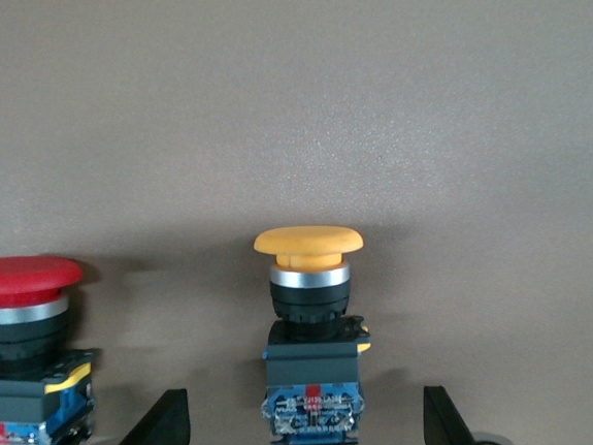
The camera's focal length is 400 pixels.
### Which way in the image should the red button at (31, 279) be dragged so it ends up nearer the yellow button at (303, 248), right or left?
right

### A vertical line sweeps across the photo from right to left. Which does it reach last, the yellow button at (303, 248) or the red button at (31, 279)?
the red button

